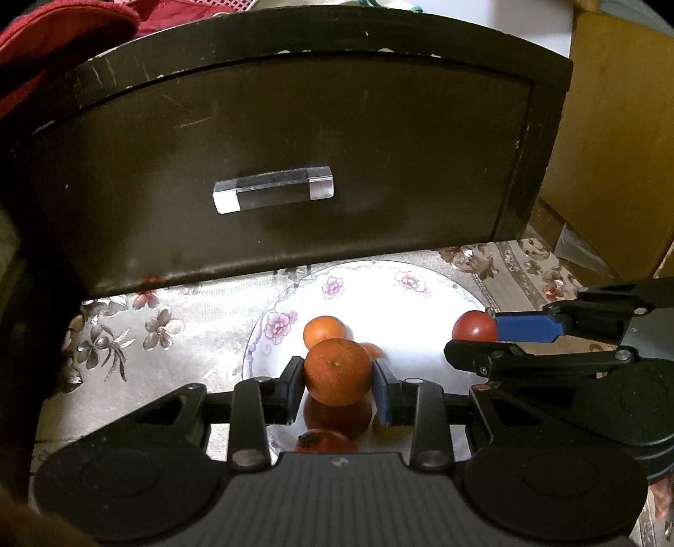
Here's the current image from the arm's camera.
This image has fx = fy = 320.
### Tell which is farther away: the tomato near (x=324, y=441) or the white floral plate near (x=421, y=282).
The white floral plate, by depth.

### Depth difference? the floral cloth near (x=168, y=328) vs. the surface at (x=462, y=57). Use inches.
Just about 3.0 inches.

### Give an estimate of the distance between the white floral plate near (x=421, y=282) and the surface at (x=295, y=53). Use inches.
It comes to 7.6 inches.

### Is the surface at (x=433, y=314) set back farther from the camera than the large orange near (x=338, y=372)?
Yes

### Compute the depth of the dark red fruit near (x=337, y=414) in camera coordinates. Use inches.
Maybe 6.4 inches.

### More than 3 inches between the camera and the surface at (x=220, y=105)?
Yes

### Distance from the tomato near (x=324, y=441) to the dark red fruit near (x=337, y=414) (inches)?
I get 1.0 inches.

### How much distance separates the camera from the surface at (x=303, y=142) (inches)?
Close to 8.1 inches.

